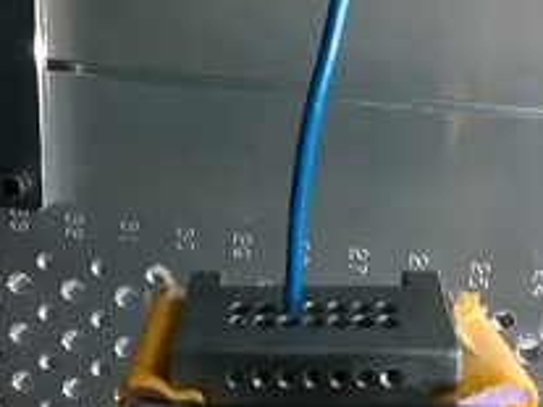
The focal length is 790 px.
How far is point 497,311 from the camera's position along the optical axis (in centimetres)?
25.9

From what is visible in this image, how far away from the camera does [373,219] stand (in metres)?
0.257

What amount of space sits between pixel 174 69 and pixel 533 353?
15.1 centimetres

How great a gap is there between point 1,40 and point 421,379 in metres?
0.200

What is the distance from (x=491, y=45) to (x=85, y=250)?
6.01 inches

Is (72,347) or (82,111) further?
(72,347)

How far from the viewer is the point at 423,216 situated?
0.253 m

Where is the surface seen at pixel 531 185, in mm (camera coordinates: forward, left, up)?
(244, -81, 6)

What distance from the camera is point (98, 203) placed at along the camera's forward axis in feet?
0.896

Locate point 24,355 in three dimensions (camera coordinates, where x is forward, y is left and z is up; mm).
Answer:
(297, 91, -56)

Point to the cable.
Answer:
(318,95)

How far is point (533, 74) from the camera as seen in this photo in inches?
9.22

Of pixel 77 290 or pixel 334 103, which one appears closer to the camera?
pixel 334 103

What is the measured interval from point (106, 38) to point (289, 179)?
0.243 feet

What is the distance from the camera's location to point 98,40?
256 millimetres

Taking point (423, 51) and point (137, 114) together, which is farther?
point (137, 114)

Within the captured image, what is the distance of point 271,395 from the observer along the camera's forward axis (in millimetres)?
110

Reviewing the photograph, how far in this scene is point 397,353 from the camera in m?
0.107
